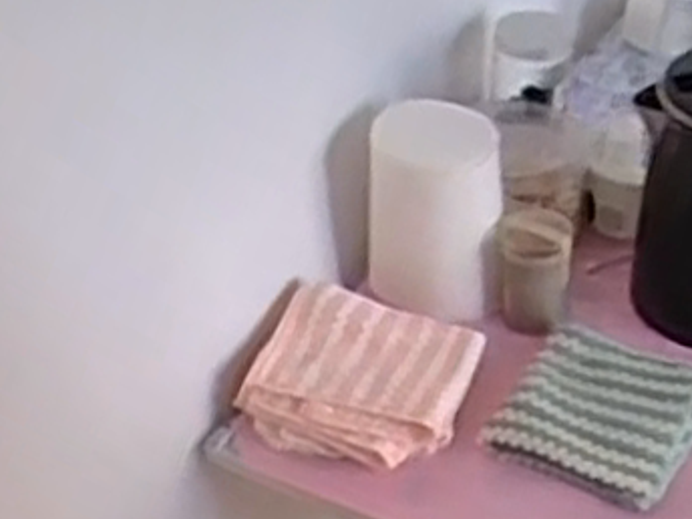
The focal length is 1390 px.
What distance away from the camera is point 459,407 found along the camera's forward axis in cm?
88.9

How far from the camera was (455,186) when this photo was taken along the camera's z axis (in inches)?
37.11

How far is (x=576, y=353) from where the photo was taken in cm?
93.2

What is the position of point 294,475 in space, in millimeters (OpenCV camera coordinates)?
(-32, 138, 879)

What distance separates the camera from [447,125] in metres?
0.971

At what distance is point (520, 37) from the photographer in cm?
107.6

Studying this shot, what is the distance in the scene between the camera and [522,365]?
93.4 cm

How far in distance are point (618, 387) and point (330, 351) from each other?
0.190 m

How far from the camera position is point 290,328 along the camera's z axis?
954 mm

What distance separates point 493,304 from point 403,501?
19.5 cm

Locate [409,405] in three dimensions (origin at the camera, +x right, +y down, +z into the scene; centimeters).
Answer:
(4.0, 9.1, 86.1)

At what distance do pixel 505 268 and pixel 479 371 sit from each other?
77 millimetres

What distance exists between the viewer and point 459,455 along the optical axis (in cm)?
87.1

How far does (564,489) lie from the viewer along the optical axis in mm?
838

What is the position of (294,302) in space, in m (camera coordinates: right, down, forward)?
(-0.035, 0.031, 0.963)

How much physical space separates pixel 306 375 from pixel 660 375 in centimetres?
23.6
